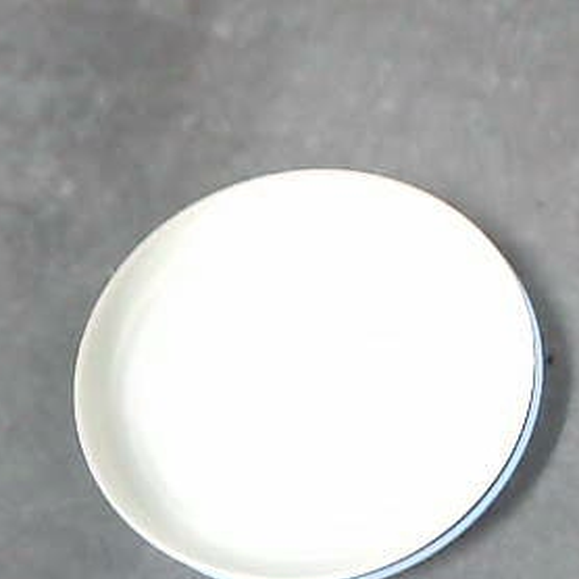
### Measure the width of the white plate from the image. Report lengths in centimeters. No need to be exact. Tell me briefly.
Probably around 20 cm.

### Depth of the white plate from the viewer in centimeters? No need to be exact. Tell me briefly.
44 cm.

